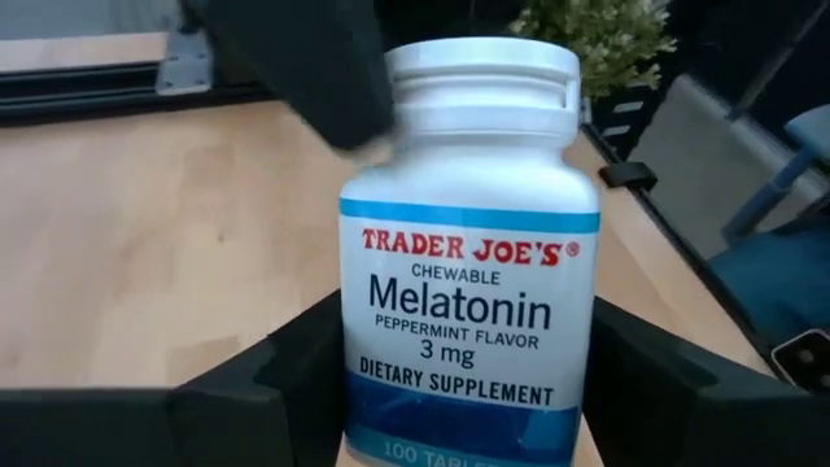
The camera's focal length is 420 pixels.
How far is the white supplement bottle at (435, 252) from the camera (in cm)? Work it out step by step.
True size: about 4.8 cm
Edge pixels: (341, 252), (595, 252)
Size in pixels = 595 - 341 = 254 px
Depth = focal length * true size / size in pixels = 420 * 4.8 / 254 = 7.9 cm
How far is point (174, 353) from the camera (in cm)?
28.6
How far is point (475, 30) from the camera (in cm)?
12.6
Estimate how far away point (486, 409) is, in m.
0.076
